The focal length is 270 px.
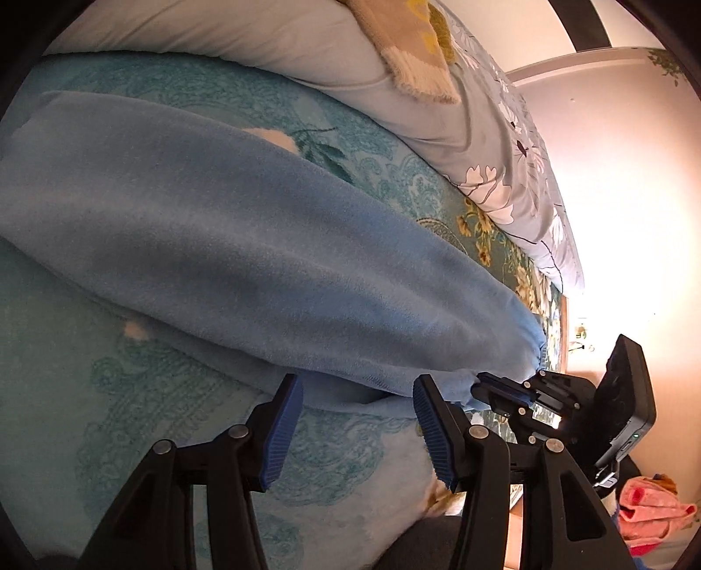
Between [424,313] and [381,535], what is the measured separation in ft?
0.734

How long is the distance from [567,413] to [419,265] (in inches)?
8.00

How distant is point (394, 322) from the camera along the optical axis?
7.33 inches

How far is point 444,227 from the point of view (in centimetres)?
26.9

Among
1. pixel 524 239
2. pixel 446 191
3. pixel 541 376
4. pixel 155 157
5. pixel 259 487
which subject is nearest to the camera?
pixel 259 487

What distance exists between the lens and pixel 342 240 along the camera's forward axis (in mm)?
174

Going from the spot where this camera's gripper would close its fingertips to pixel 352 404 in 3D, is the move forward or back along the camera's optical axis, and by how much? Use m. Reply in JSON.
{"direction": "forward", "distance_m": 0.049}

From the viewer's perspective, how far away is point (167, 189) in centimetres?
10.8

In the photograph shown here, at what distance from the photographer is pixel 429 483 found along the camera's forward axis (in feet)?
0.780

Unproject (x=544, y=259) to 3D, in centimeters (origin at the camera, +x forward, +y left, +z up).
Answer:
(45.4, -39.8, 10.0)

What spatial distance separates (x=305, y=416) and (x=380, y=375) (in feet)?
0.188

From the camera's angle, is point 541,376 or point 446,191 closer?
point 541,376

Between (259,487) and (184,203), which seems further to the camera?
(184,203)

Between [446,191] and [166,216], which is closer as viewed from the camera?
[166,216]

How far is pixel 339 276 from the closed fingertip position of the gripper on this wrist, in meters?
0.060

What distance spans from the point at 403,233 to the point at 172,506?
209 mm

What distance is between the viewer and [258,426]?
0.079m

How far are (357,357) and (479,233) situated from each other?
260 mm

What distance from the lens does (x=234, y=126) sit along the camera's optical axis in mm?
139

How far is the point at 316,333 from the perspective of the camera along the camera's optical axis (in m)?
0.151

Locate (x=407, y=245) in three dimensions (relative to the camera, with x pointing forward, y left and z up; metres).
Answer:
(0.205, -0.042, 0.048)

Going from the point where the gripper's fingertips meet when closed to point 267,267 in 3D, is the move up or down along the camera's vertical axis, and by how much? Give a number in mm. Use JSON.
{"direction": "up", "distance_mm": 54}

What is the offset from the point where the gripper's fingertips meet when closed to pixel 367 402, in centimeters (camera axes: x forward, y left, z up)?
(5.5, -1.0, -3.4)

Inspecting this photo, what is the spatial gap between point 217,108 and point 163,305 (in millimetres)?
136

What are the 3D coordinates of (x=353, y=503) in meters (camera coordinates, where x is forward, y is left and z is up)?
(0.180, 0.000, -0.162)

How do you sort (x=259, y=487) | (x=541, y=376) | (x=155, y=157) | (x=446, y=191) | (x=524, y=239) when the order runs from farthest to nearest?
(x=524, y=239)
(x=446, y=191)
(x=541, y=376)
(x=155, y=157)
(x=259, y=487)

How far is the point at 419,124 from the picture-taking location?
0.213 meters
